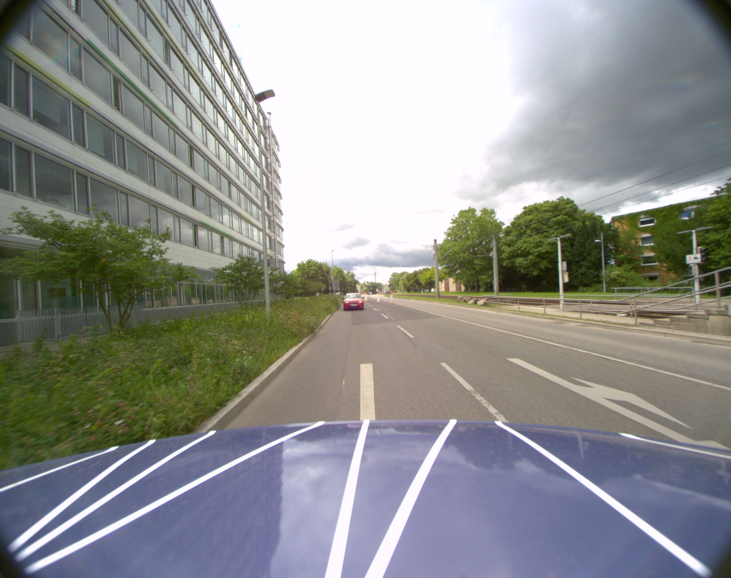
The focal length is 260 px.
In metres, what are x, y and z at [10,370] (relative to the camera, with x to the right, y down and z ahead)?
(-6.22, 1.37, 4.48)

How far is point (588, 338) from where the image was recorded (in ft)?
27.3

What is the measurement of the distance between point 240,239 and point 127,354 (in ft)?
92.6

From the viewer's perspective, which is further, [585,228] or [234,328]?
[585,228]

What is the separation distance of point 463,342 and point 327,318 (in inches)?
320

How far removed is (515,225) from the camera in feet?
134

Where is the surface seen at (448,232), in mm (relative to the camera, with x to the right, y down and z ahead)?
(17850, -13009, 56020)

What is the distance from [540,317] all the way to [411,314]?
783 centimetres

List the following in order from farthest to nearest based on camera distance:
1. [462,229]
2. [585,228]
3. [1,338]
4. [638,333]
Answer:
1. [462,229]
2. [585,228]
3. [1,338]
4. [638,333]

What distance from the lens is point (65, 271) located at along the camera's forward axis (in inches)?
221

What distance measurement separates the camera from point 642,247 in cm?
3256

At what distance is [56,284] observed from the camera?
542cm

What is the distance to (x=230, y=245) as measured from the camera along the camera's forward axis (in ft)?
90.0

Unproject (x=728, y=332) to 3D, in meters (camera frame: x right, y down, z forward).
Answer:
(8.78, 1.00, 6.24)

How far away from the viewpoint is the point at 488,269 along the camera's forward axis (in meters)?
49.1

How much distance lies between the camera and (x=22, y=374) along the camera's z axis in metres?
4.07

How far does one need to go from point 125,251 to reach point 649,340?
558 inches

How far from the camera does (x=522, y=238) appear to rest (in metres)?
43.2

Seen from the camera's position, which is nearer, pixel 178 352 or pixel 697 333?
pixel 178 352

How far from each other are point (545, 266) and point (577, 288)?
643 centimetres

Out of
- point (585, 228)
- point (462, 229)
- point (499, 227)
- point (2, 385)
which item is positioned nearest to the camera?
point (2, 385)

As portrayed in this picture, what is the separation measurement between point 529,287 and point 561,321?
42.4 meters

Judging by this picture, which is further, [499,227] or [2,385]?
[499,227]
